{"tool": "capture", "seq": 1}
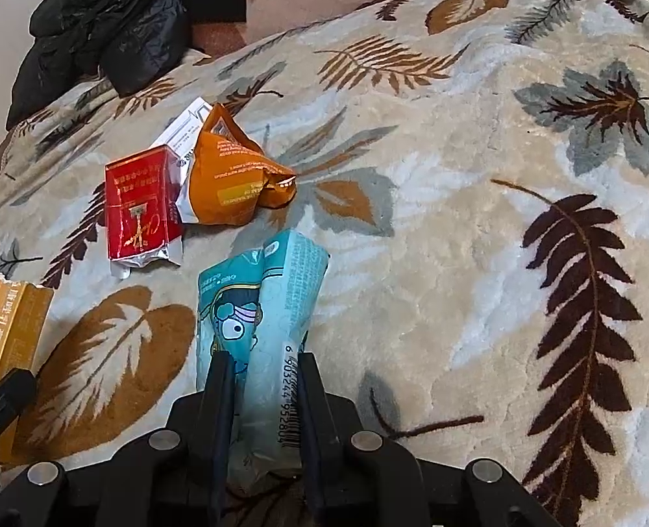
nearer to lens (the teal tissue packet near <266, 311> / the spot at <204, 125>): the teal tissue packet near <266, 311>
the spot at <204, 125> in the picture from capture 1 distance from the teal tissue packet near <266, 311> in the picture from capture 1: 17.2 centimeters
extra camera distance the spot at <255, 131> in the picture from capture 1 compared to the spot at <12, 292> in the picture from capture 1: 17.0 centimeters
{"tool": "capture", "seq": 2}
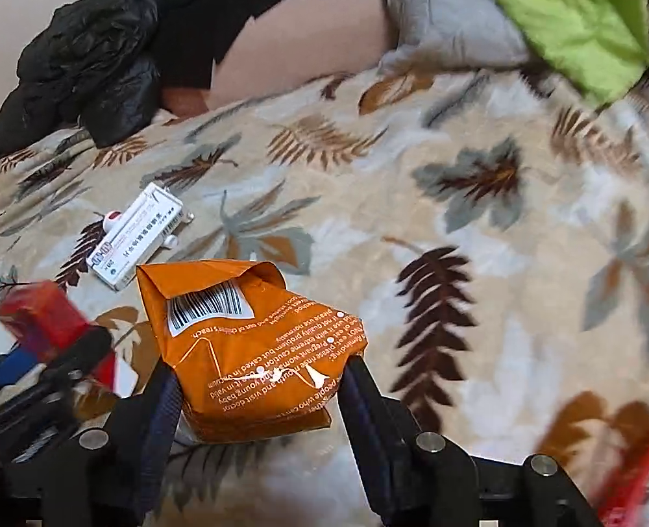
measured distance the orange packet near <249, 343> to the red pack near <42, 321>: 13.0 centimeters
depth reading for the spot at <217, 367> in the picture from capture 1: 10.6 centimeters
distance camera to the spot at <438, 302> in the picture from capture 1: 18.0 centimeters
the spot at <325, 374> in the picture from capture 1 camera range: 17.1 centimeters
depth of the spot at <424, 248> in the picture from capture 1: 20.3 centimeters
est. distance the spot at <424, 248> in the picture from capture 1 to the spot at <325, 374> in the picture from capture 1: 8.2 centimeters
